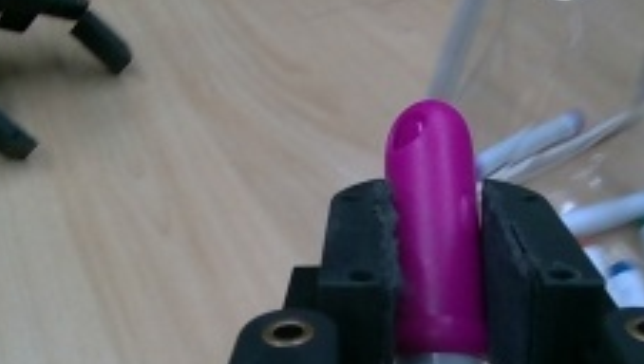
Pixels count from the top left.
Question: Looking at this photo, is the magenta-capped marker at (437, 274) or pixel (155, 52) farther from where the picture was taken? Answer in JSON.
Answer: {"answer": "pixel (155, 52)"}

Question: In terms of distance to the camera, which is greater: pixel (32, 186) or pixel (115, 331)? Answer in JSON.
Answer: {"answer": "pixel (32, 186)"}

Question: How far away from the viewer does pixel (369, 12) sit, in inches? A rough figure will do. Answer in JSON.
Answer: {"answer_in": 20}

